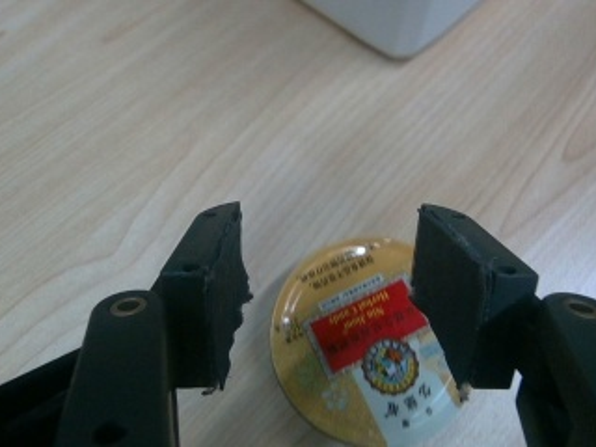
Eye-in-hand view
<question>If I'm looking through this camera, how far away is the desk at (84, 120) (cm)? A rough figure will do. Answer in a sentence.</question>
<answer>The desk at (84, 120) appears at a camera distance of 21 centimetres.</answer>
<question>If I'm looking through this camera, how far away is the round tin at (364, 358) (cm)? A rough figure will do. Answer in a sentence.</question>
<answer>The round tin at (364, 358) appears at a camera distance of 13 centimetres.</answer>
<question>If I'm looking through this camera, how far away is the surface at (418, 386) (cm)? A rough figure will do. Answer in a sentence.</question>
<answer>The surface at (418, 386) appears at a camera distance of 13 centimetres.</answer>
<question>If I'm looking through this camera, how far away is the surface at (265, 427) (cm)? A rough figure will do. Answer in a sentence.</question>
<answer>The surface at (265, 427) appears at a camera distance of 15 centimetres.</answer>
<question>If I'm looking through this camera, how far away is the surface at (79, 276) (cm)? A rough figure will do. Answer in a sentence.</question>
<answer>The surface at (79, 276) appears at a camera distance of 18 centimetres.</answer>
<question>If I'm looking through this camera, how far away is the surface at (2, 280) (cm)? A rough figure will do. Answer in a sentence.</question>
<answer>The surface at (2, 280) appears at a camera distance of 18 centimetres.</answer>
